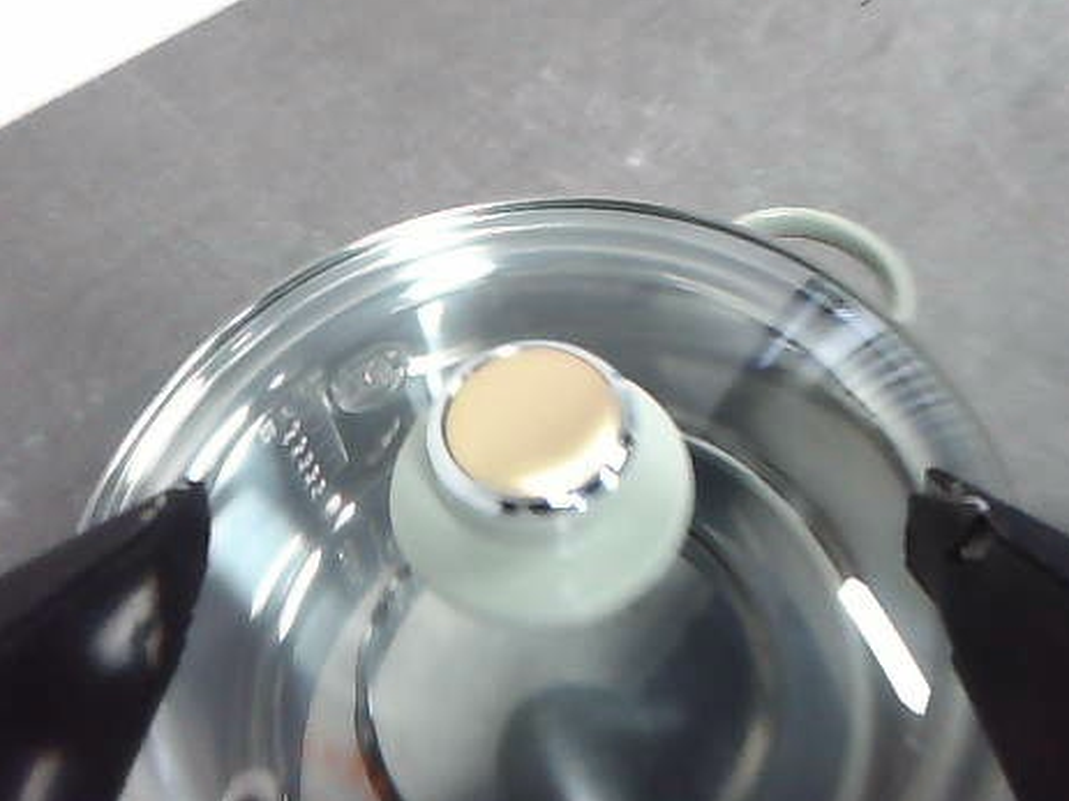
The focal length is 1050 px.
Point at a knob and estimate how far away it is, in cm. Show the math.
Location: (541, 476)
Edges: (428, 411), (659, 576)
Size in the image = √((659 − 428)² + (576 − 411)²) = 284 px
Actual size ≈ 6.3 cm
Distance = focal length × actual size / size in the image = 1050 × 6.3 / 284 = 23.3 cm
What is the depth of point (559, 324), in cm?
34.5
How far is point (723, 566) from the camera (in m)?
0.370
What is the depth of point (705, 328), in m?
0.340
